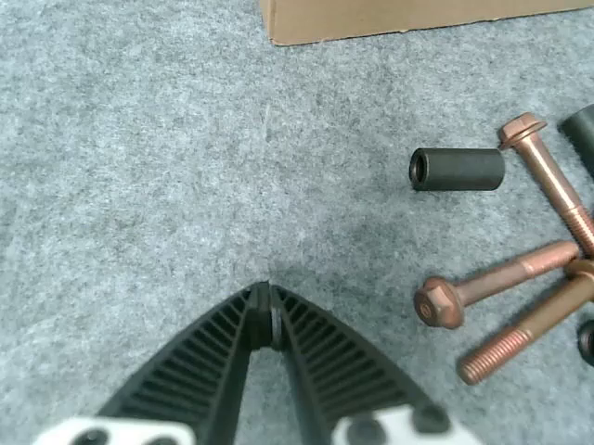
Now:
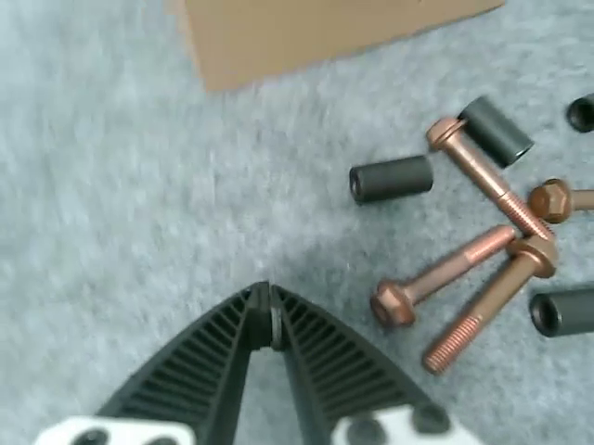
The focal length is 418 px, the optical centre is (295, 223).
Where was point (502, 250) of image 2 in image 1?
[560, 267]
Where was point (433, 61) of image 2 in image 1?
[516, 52]
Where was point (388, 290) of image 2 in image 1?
[439, 287]
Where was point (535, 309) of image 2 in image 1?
[584, 335]
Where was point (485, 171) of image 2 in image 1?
[558, 179]
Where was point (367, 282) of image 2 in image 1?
[412, 274]
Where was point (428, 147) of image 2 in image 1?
[498, 143]
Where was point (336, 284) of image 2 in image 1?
[379, 270]
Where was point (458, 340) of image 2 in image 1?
[501, 352]
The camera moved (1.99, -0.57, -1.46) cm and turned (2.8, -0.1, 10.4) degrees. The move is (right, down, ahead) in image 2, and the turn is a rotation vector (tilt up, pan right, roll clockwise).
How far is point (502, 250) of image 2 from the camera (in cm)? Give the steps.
Same point in image 1: (560, 267)
Lens distortion: small
Corrected for the turn = (560, 267) rotated by (-2.8, 0.1, -10.4) degrees = (567, 239)
Shift in x = 567 - 502 = 65 px
Pixels from centre = 567 - 295 = 272 px
Depth = (focal length × move right - pixels from centre × move ahead) / shift = (418 × 1.99 - 272 × (-1.46)) / 65 = (831.82 - (-397.12)) / 65 = 1228.94 / 65 = 18.9 cm
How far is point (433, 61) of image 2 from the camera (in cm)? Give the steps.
Same point in image 1: (516, 52)
Lens distortion: small
Corrected for the turn = (516, 52) rotated by (-2.8, 0.1, -10.4) degrees = (480, 39)
Shift in x = 480 - 433 = 47 px
Pixels from centre = 480 - 295 = 185 px
Depth = (focal length × move right - pixels from centre × move ahead) / shift = (418 × 1.99 - 185 × (-1.46)) / 47 = (831.82 - (-270.1)) / 47 = 1101.92 / 47 = 23.4 cm
